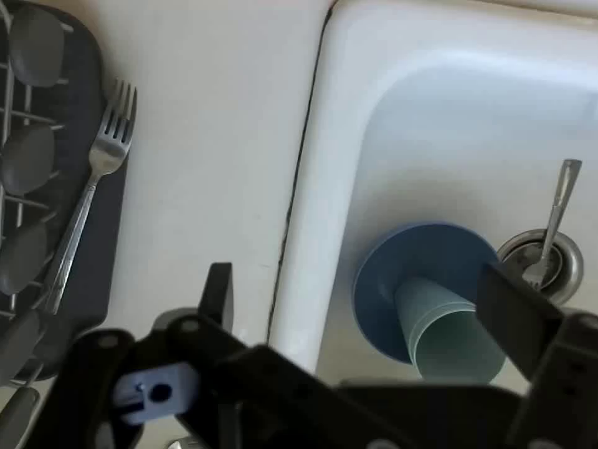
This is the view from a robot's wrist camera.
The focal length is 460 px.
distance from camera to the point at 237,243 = 0.379 m
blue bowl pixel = 399,255
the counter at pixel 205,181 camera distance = 0.367 m
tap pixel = tap not found
